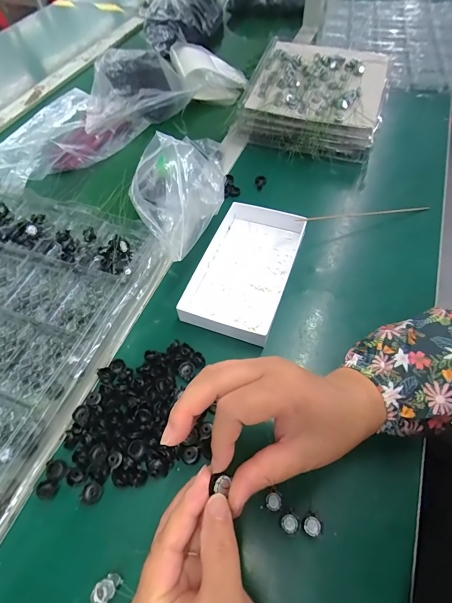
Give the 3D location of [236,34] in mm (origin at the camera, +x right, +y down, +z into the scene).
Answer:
(28, -738, 935)

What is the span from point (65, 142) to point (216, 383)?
0.52 m

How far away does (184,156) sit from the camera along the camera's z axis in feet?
1.18

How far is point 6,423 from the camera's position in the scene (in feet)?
0.93

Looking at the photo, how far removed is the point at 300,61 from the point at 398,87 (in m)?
0.22

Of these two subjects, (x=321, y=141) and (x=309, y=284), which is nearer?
(x=309, y=284)

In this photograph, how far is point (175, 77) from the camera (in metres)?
0.58

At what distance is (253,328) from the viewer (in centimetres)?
36.1

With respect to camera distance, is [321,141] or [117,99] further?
[117,99]

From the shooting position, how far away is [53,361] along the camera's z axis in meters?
0.32

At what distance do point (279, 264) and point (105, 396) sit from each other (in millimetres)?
242

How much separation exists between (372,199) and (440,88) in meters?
0.33

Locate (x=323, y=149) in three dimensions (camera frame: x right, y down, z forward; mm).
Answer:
(148, -231, 511)

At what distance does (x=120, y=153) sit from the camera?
0.60 meters

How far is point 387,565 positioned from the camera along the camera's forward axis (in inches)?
9.88

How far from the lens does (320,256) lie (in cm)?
42.2

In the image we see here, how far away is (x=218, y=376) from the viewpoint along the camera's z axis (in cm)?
20.9

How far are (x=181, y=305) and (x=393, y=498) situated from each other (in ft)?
0.86

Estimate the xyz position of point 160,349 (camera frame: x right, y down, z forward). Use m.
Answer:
(-0.068, 0.050, 0.354)

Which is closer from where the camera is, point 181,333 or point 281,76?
point 181,333

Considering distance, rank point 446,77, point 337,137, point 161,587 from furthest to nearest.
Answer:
point 446,77
point 337,137
point 161,587

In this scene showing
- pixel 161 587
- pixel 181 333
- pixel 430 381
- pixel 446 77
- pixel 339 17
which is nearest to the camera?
pixel 161 587

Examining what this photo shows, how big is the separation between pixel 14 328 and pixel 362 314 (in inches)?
14.44
